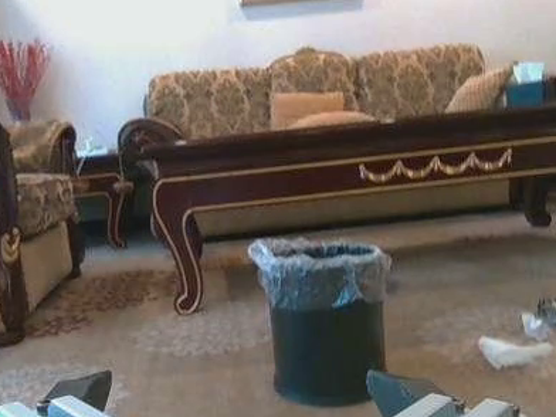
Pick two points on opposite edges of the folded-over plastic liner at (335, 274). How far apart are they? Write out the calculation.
Real span ≈ 22.9 cm
Opposite edges: (260, 274), (386, 274)
Span in pixels = 386 − 260 = 126 px
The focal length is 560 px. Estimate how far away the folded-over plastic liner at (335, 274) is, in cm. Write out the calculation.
Distance = focal length × real span / span in pixels = 560 × 22.9 / 126 = 101.8 cm
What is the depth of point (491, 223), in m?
2.646
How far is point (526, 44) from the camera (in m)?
3.643
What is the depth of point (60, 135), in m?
2.244
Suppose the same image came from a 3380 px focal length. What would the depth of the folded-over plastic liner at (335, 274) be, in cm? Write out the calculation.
Distance = focal length × real span / span in pixels = 3380 × 22.9 / 126 = 614.3 cm
